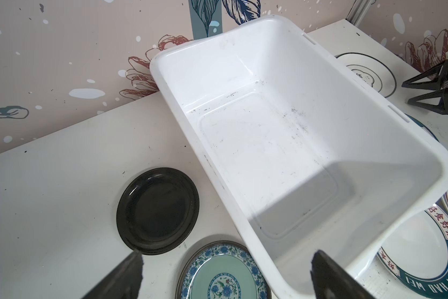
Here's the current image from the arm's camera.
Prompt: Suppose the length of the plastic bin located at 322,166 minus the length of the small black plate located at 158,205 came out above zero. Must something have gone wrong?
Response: no

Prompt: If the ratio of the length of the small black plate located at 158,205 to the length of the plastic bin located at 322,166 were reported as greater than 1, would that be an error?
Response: yes

